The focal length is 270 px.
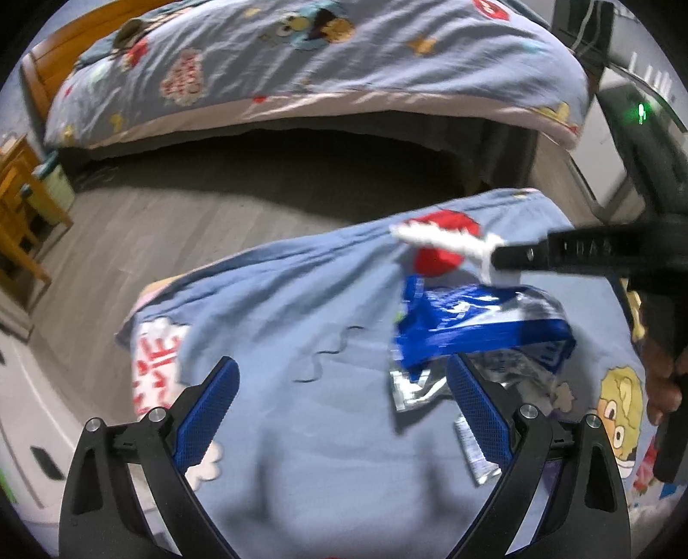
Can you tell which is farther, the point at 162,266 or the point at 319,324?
the point at 162,266

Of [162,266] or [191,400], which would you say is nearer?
[191,400]

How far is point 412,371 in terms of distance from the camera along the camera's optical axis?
0.15 m

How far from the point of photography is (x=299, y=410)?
161mm

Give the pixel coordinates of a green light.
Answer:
[640, 112]

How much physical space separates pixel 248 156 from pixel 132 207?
413 millimetres

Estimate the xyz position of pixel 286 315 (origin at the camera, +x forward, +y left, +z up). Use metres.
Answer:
(0.191, 0.042, -0.026)

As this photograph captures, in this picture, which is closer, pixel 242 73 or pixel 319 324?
pixel 319 324

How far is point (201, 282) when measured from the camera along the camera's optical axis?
19.6cm

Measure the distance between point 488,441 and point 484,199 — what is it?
0.26 meters

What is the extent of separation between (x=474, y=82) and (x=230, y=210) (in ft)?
1.85

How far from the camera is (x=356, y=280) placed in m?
0.20

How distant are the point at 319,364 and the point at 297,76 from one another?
484 millimetres

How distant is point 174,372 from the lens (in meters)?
0.15

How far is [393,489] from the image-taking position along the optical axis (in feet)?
0.44

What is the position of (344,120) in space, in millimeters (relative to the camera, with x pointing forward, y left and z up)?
(463, -2, 317)

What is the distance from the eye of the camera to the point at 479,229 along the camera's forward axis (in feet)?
0.78

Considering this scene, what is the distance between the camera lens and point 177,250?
1.709 feet

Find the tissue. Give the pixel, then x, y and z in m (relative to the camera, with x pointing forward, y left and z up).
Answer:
[434, 237], at (0.190, -0.068, 0.032)
